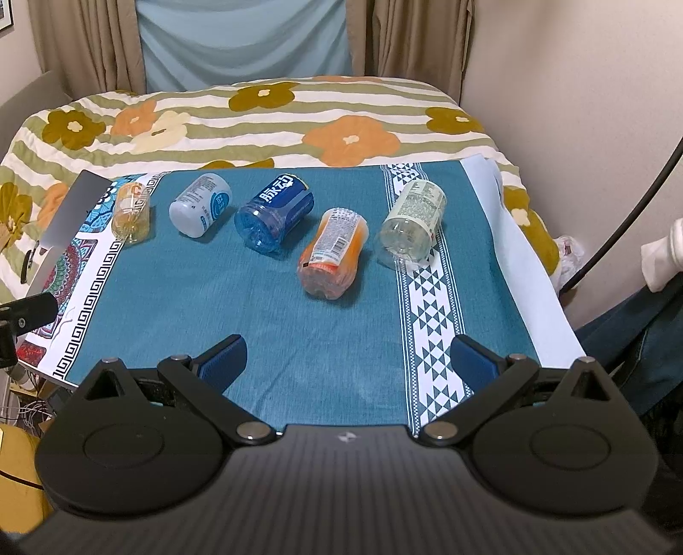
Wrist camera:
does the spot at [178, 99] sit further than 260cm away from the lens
no
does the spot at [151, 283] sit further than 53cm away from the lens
no
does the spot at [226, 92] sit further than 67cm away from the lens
yes
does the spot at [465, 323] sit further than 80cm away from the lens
no
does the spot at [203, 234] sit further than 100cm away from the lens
no
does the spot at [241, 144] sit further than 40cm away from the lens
yes
